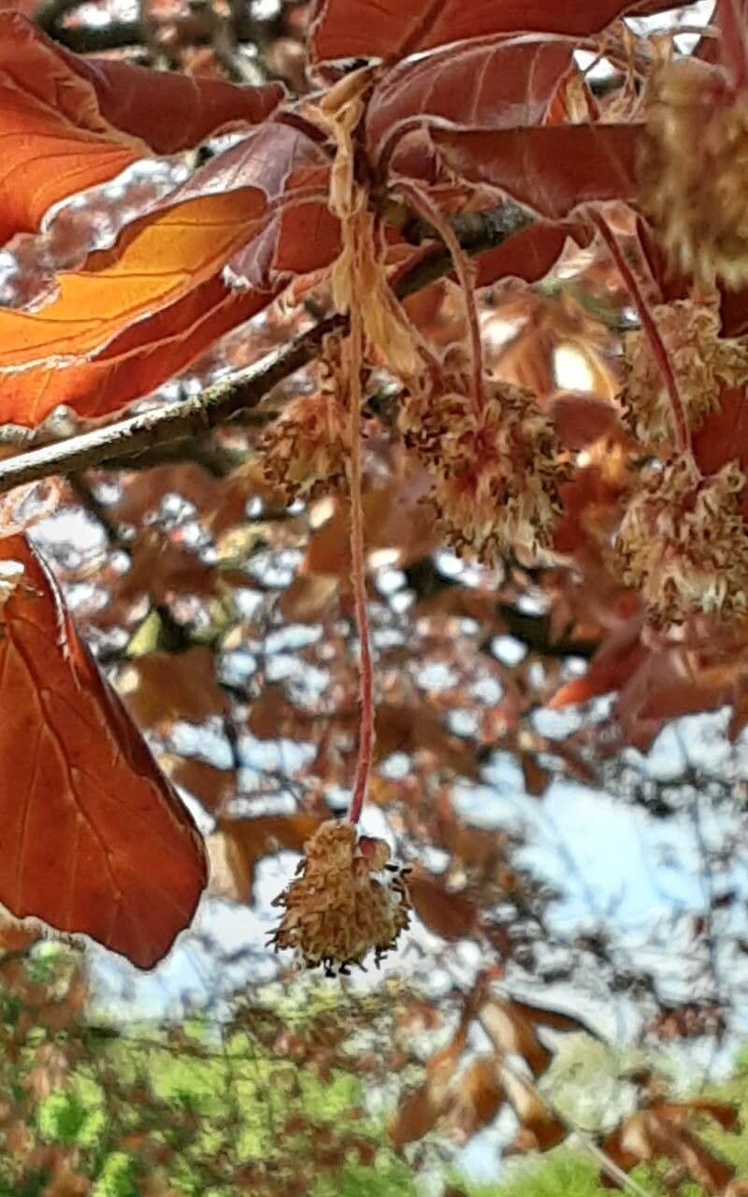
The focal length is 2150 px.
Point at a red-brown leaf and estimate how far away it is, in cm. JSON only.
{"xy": [172, 102], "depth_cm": 16.7}
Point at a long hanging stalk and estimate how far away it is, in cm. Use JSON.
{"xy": [359, 567], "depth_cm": 18.8}
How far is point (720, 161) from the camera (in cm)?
14.7
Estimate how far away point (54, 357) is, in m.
0.198
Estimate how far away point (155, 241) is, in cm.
18.6
